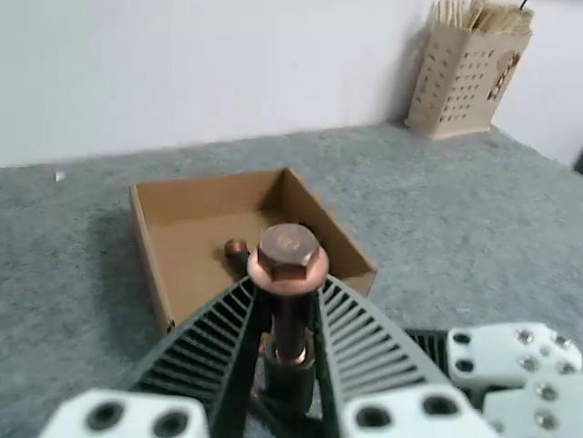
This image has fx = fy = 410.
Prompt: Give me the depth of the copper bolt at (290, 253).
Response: 11.3 centimeters

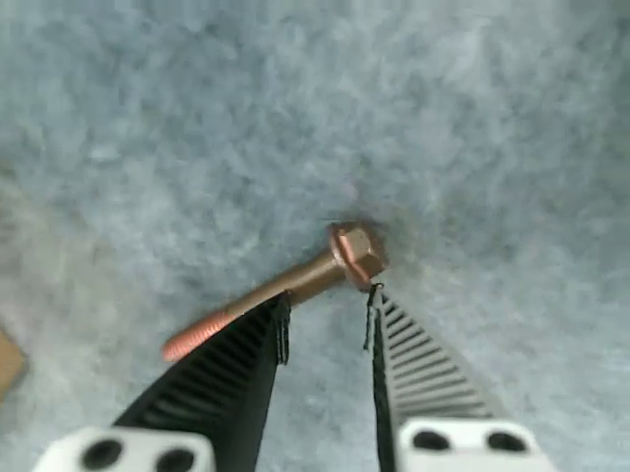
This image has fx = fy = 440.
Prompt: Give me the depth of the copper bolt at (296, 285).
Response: 13.3 centimeters

